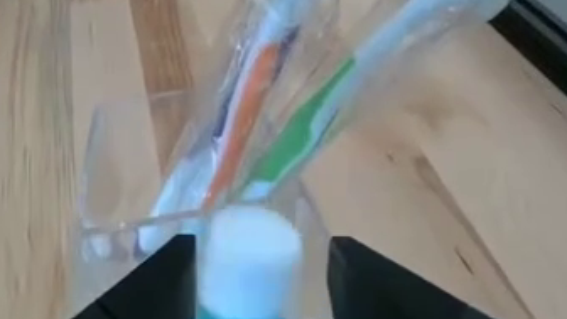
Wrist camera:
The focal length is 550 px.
Question: Which one is closer up, the spot at 144,113 or the spot at 459,44? Reply in plain English.
Answer: The spot at 144,113, it seems.

Question: Which one is closer up, the spot at 31,49 or the spot at 289,26? Reply in plain English.
Answer: The spot at 289,26, it seems.

Question: Which one is closer up, the spot at 370,233 or the spot at 461,24? Reply in plain English.
Answer: The spot at 461,24, it seems.

Question: What is the true 3D distance from the spot at 461,24 to the spot at 31,49? Reply in plain English.
Answer: It comes to 31.1 centimetres.

Question: How far away does the spot at 475,314 sit from the point where this was shot? Reply in plain English.
Answer: Estimated at 7.5 centimetres.

Question: Based on this photo, what's the distance between the spot at 370,233 and the spot at 475,314? Reply in plain English.
Answer: Looks like 17.8 centimetres.

